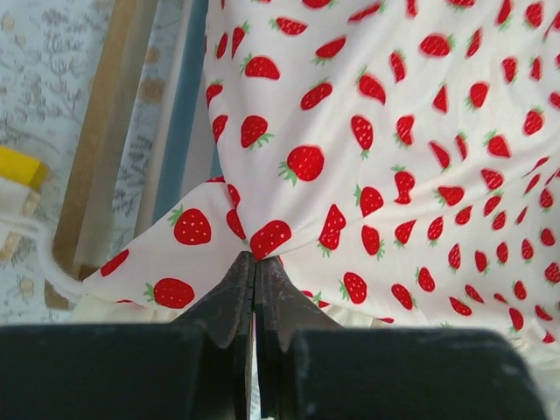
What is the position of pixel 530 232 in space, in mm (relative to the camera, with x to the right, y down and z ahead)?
(202, 18, 309)

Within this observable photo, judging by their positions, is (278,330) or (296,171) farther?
(296,171)

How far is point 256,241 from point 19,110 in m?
0.321

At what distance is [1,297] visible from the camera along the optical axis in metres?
0.307

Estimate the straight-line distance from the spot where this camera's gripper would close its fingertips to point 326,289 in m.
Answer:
0.043

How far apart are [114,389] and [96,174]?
211mm

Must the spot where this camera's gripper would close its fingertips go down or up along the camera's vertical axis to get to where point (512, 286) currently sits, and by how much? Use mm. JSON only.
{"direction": "down", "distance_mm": 38}

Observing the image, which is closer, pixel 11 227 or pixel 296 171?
pixel 296 171

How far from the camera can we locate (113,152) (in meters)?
0.254

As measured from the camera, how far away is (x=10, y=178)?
30.0cm

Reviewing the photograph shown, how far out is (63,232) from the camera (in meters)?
0.198

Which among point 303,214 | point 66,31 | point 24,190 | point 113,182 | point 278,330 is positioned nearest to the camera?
point 278,330

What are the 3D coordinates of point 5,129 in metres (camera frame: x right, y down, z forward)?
(-0.248, -0.072, 0.328)

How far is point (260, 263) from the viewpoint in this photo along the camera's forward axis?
0.126m

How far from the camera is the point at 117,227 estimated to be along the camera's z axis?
34.5 centimetres

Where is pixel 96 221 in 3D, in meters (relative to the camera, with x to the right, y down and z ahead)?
(-0.118, 0.008, 0.237)

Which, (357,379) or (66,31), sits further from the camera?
(66,31)

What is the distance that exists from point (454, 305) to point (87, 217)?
0.759 feet

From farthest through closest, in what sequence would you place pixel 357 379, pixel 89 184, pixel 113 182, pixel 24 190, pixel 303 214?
pixel 24 190 → pixel 113 182 → pixel 89 184 → pixel 303 214 → pixel 357 379

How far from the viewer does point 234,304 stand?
0.089 m

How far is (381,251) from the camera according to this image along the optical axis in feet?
0.676

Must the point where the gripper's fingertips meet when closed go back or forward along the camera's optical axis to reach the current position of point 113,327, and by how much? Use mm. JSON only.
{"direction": "back", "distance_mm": 116}

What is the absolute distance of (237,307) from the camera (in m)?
0.087

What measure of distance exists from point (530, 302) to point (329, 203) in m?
0.235

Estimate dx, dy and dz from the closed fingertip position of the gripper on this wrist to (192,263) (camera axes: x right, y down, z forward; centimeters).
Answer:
(-2.8, 0.2, 0.4)

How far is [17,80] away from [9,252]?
16.0 centimetres

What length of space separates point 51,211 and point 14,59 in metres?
0.148
